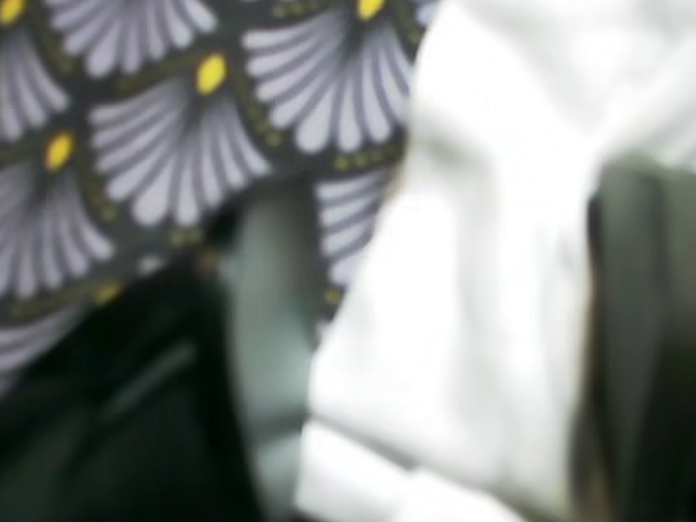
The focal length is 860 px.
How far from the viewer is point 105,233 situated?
14.6 centimetres

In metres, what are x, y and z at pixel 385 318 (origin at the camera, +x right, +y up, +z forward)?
(0.006, -0.008, 0.118)

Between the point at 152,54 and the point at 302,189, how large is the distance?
3.5 cm

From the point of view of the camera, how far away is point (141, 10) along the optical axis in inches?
5.91

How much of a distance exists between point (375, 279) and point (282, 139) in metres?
0.032

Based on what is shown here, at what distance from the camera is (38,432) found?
2.75 inches

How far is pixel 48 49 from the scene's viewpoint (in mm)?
154

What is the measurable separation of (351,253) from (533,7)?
1.83 inches

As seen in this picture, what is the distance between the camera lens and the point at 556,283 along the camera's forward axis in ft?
0.364

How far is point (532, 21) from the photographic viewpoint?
0.416ft

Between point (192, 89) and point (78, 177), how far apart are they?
24 millimetres

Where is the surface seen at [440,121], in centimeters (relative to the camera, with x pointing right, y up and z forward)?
(1.4, 2.0, 12.3)

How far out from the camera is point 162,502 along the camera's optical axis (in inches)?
3.20

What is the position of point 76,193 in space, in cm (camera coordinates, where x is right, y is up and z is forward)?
(-4.3, 1.1, 14.9)

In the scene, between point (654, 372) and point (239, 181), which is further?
point (239, 181)

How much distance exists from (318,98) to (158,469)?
0.249 ft

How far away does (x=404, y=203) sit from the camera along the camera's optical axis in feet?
0.410

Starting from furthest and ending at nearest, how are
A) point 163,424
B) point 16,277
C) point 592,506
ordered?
1. point 16,277
2. point 592,506
3. point 163,424

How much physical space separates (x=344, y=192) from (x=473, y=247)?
2.9 cm

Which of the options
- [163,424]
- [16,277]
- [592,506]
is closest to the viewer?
[163,424]

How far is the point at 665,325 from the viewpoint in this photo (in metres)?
0.081

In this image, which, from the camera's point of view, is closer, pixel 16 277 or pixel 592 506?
pixel 592 506

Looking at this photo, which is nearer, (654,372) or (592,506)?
(654,372)
